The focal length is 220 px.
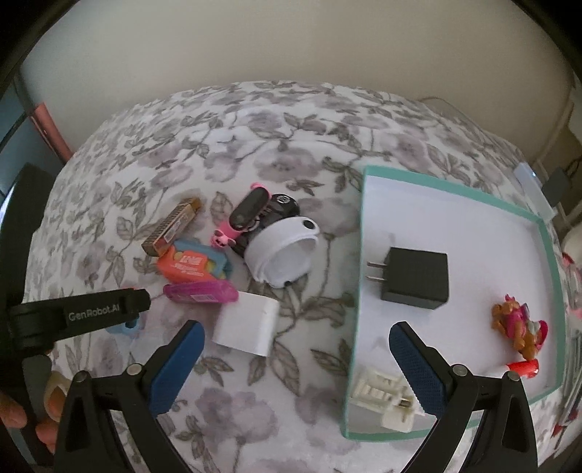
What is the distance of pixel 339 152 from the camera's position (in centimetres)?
23.8

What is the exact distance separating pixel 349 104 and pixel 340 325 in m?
0.346

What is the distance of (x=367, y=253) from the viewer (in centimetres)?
19.0

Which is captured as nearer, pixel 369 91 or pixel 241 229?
pixel 241 229

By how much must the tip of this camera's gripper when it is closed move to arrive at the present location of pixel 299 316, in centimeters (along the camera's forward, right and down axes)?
(4.5, 0.2, 1.1)

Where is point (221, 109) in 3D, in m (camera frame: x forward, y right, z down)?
(0.335, -0.135, -0.272)

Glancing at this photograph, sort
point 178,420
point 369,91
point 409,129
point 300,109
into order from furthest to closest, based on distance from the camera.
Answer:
point 369,91
point 300,109
point 409,129
point 178,420

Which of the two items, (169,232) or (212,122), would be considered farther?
(212,122)

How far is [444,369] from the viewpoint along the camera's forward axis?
6.2 cm

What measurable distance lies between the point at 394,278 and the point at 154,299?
21.4cm

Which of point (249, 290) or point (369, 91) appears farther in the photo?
point (369, 91)

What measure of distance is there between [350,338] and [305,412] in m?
0.069

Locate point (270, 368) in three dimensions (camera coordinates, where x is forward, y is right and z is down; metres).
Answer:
(0.157, -0.019, 0.087)

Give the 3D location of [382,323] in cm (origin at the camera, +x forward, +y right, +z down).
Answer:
(16.3, 7.0, 5.3)

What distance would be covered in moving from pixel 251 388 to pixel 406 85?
1.830 ft

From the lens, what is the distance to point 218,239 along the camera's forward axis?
17.5cm

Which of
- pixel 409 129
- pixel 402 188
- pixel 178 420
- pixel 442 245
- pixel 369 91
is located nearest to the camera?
pixel 178 420

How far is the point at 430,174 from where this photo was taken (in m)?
0.233

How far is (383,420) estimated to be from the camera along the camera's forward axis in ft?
0.313

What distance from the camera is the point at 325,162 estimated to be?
0.241 m

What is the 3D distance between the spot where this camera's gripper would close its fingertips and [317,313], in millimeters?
49

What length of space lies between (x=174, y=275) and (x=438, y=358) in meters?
0.195

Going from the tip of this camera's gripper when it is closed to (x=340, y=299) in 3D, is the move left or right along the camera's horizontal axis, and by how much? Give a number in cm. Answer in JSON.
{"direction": "right", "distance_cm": 3.6}

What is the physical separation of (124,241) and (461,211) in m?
0.406

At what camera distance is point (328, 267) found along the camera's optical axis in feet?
0.624

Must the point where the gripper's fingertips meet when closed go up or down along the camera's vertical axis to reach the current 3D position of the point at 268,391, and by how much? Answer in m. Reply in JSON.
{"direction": "down", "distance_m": 0.067}

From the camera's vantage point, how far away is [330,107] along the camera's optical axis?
11.95 inches
